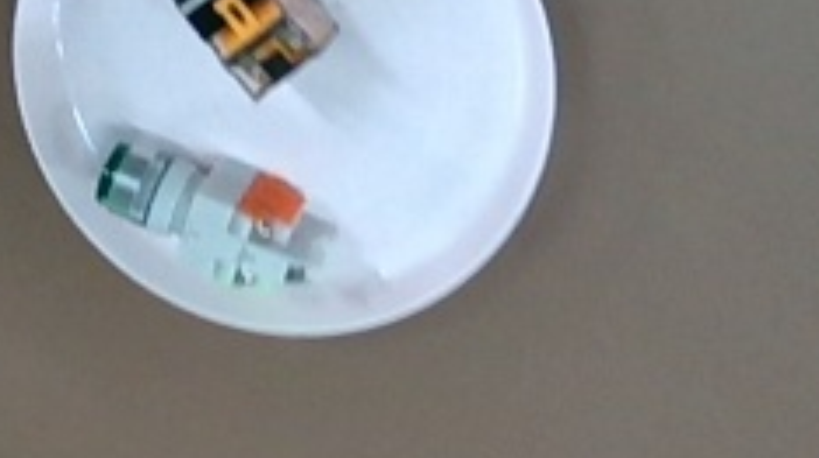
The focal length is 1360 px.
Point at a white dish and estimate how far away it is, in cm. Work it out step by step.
Position in the image: (418, 127)
Edges: (15, 68), (551, 68)
Span in the image = 551 − 15 = 536 px
Real span ≈ 18.1 cm
Depth = focal length × real span / span in the image = 1360 × 18.1 / 536 = 45.9 cm
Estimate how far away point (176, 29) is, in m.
0.462
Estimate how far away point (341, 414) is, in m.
0.518
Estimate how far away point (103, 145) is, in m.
0.483
